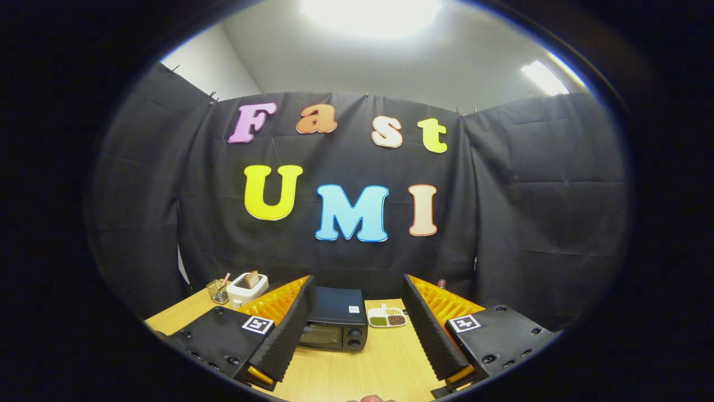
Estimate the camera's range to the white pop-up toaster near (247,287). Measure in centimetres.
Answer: Roughly 48.7 centimetres.
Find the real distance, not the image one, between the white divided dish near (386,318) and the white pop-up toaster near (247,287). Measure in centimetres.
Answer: Roughly 55.7 centimetres.
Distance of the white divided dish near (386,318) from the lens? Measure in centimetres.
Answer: Roughly 57.2 centimetres.
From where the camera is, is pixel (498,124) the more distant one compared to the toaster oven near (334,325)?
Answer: Yes.
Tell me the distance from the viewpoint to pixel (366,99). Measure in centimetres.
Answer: Roughly 96.0 centimetres.
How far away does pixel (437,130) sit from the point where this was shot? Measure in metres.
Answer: Roughly 1.007 metres.
